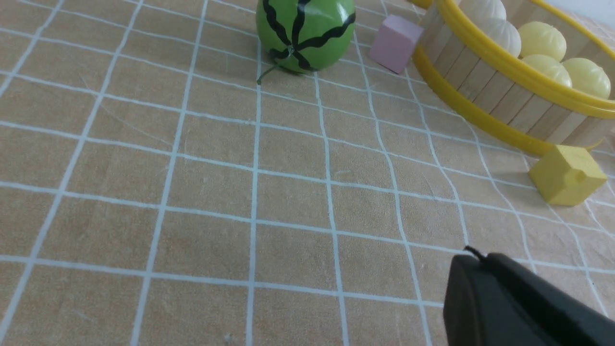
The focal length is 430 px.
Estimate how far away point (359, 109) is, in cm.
34.7
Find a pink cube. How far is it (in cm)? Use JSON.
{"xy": [398, 35], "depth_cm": 38.8}
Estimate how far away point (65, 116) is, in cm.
24.3
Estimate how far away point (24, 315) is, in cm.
17.1
